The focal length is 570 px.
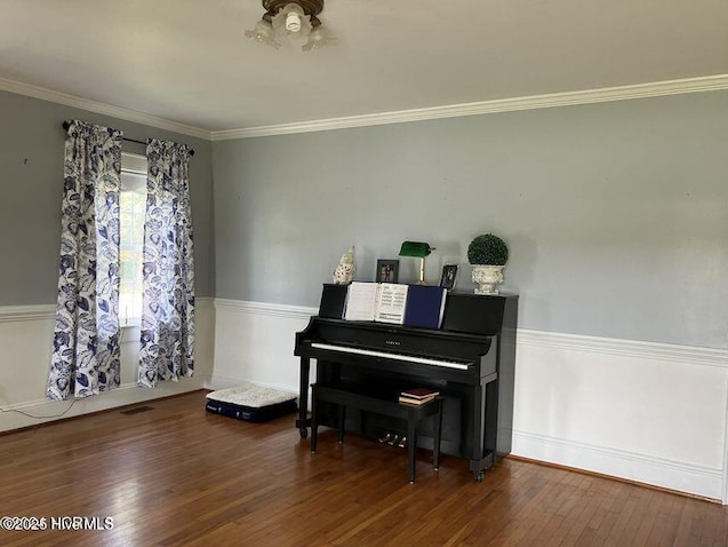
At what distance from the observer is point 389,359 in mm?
3635

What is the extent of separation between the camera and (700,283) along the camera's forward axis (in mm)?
3318

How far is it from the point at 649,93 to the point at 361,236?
7.30 ft

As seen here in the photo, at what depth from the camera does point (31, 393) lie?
411cm

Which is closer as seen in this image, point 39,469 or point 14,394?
point 39,469

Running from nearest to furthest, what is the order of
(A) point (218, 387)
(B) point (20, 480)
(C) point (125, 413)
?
(B) point (20, 480) → (C) point (125, 413) → (A) point (218, 387)

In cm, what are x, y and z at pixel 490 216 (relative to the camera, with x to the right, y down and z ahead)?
(88, -39, 396)

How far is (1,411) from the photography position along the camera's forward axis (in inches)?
156

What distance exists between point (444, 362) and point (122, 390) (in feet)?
9.23

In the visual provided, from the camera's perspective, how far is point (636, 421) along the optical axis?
347cm

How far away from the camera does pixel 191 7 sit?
101 inches

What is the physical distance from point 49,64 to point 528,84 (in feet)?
9.65

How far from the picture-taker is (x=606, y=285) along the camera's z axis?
357 cm

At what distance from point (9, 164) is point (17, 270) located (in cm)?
74

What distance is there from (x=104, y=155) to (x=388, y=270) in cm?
238

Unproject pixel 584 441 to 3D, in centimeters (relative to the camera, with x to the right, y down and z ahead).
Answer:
(141, 107, 363)

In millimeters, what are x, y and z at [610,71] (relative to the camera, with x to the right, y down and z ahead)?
(1404, -1147, 3235)

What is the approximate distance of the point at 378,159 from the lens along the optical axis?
176 inches

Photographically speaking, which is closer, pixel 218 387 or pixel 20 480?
pixel 20 480

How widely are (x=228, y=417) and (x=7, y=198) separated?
2.25m

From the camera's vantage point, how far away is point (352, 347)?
12.7 ft

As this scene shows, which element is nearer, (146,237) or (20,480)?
(20,480)

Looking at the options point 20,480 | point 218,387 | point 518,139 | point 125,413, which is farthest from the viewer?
point 218,387
